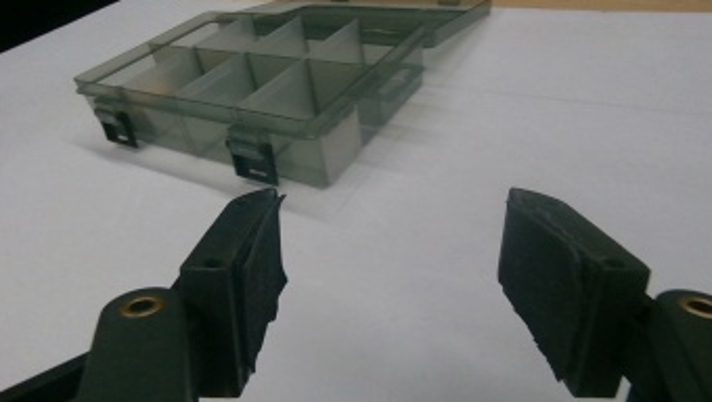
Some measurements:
Determine the distance from the spot at (363, 396) to the spot at (112, 233). Measure in millimetres.
161
I want the one farther from the camera, the spot at (363, 396) or the spot at (250, 176).
spot at (250, 176)
I'd like to know which is nearer the camera: the spot at (706, 17) or the spot at (357, 164).
spot at (357, 164)
Give me the range from the camera to the spot at (112, 329). Measure in millimetres.
64
How far is the spot at (541, 21) from me, looking through this camera (millimetres)?
368
Camera distance of the spot at (112, 233) (millimetres)?
234
